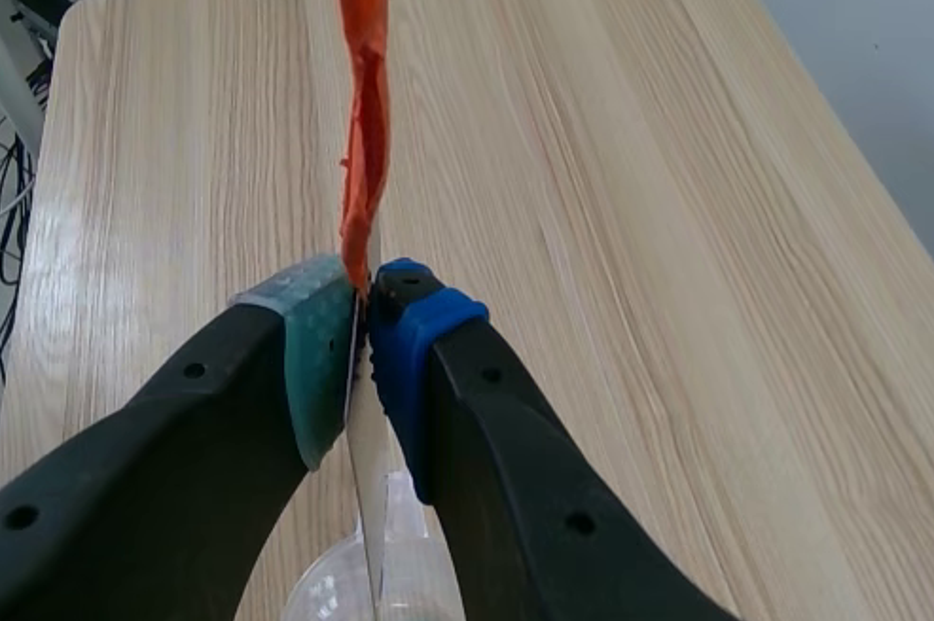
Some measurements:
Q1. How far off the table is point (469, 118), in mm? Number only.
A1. 0

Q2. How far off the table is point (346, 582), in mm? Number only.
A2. 52

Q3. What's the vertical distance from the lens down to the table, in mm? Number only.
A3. 408

